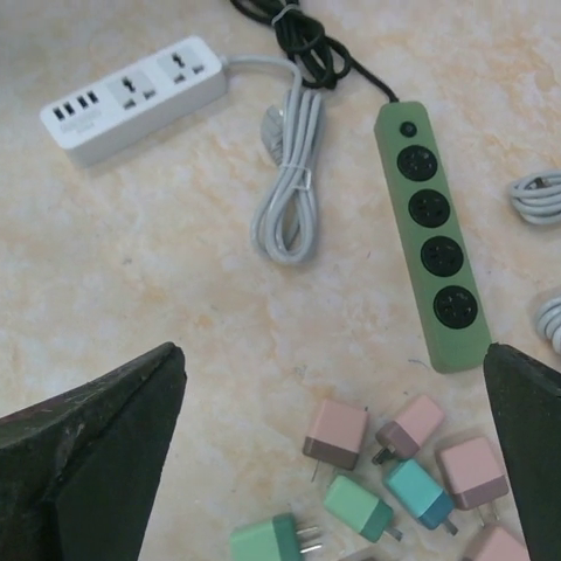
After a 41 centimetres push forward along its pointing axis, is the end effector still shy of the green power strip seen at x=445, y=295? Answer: No
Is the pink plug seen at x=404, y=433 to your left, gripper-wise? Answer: No
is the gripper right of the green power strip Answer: No
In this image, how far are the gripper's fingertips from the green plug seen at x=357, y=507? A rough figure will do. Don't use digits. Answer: Twenty-four centimetres
